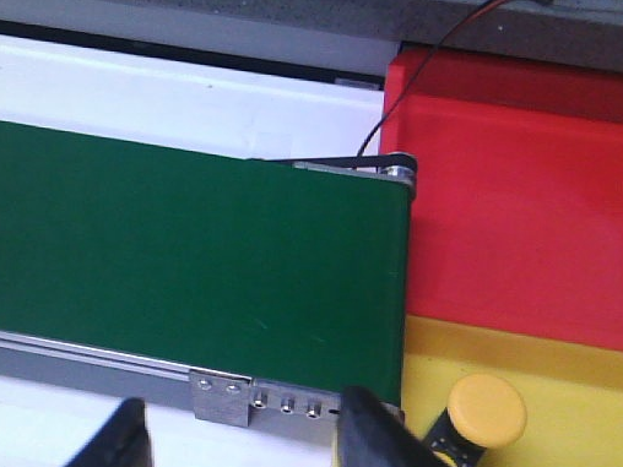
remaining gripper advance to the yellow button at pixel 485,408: 6.4 in
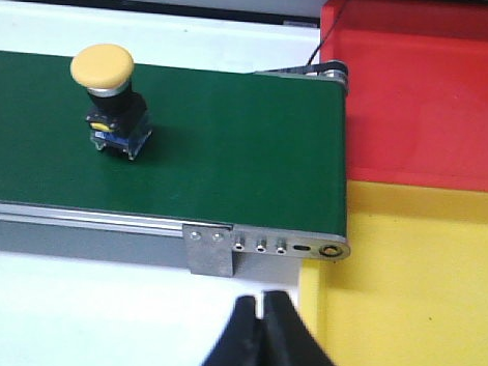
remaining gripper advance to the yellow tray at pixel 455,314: 9.0 in
